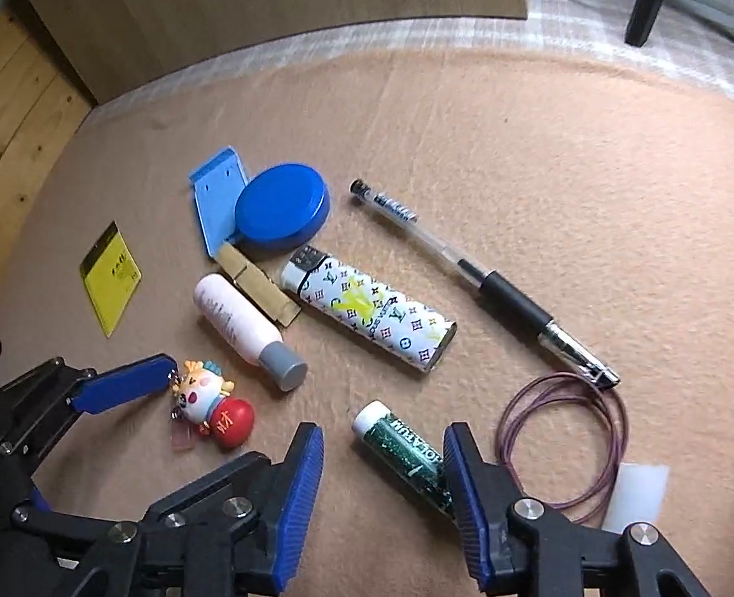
**Need depth of the green glue stick at (405, 457) from the camera. In centimeters, please.**
The range from the camera to the green glue stick at (405, 457) is 12.9 cm.

**Compare the depth of the surface at (328, 173) and the surface at (665, 169). Which is farther?**
Between the surface at (328, 173) and the surface at (665, 169), the greater distance from the camera belongs to the surface at (328, 173).

**Work out how far the surface at (228, 223) is from the camera's viewpoint. In centimeters, please.**
Measured from the camera, the surface at (228, 223) is 21.3 cm away.

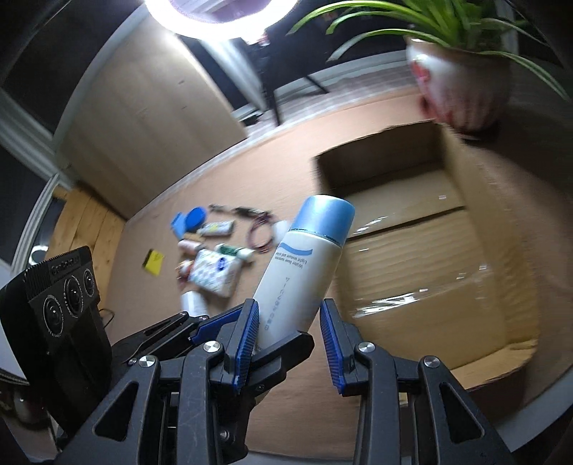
**Need depth of the open cardboard box at (423, 229) from the camera. In centimeters, please.**
The range from the camera to the open cardboard box at (423, 229) is 20.8 cm.

**Compare the depth of the surface at (171, 234) and the surface at (202, 259). Which is farther?**
Between the surface at (171, 234) and the surface at (202, 259), the greater distance from the camera belongs to the surface at (171, 234).

**Work out how far the surface at (385, 91) is from the camera's viewpoint. In centimeters, please.**
Measured from the camera, the surface at (385, 91) is 33.4 cm away.

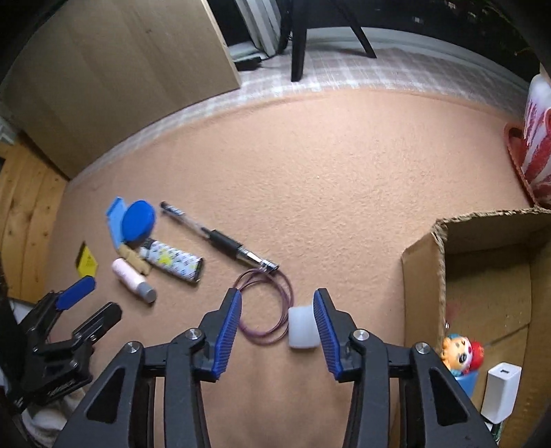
**Need depth of the open cardboard box at (423, 262) from the camera. In centimeters, please.**
The range from the camera to the open cardboard box at (423, 262) is 9.4 cm.

**Compare the depth of the small white cylinder at (303, 327) and the surface at (290, 171). Which is farther?**
Between the small white cylinder at (303, 327) and the surface at (290, 171), the greater distance from the camera belongs to the surface at (290, 171).

**Work out how far the surface at (258, 214) is from the camera's viewpoint. In centimeters, please.**
Measured from the camera, the surface at (258, 214) is 17.8 cm away.

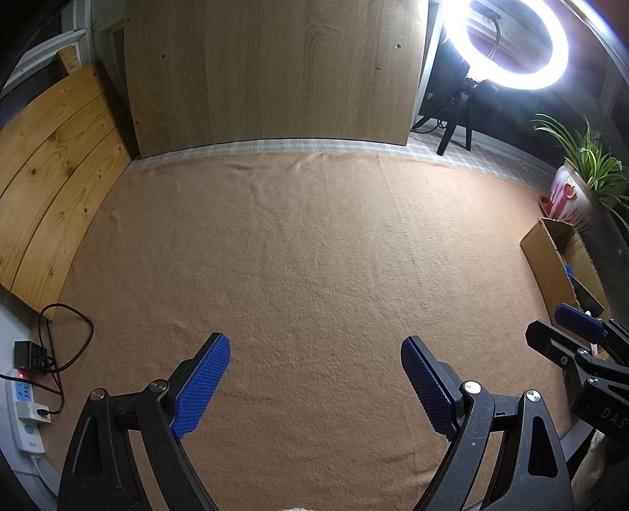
**Need depth of the surface at (140, 217) from the camera. In centimeters, please.**
The range from the camera to the surface at (140, 217) is 28.7 cm.

**Compare the depth of the surface at (324, 436) and the surface at (221, 173). Which is farther?**
Between the surface at (324, 436) and the surface at (221, 173), the greater distance from the camera belongs to the surface at (221, 173).

**Work out how far the surface at (298, 417) is from the camera's viewpoint. In centimeters, please.**
Measured from the camera, the surface at (298, 417) is 17.7 cm away.

